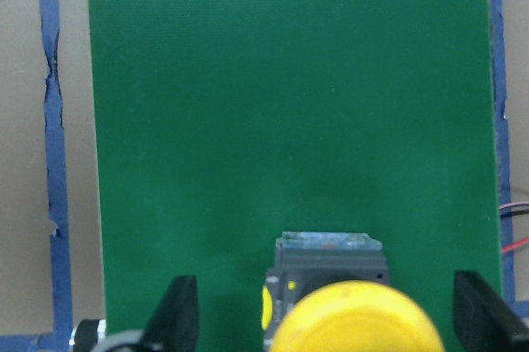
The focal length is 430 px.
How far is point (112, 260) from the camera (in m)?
0.157
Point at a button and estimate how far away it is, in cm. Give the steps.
Position in the image: (355, 315)
Edge pixels: (284, 316), (428, 316)
Apparent size = 428 - 284 = 144 px
Real size ≈ 4.4 cm
Depth = focal length · real size / apparent size = 430 · 4.4 / 144 = 13.1 cm
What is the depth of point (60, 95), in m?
0.229
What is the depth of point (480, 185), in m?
0.162
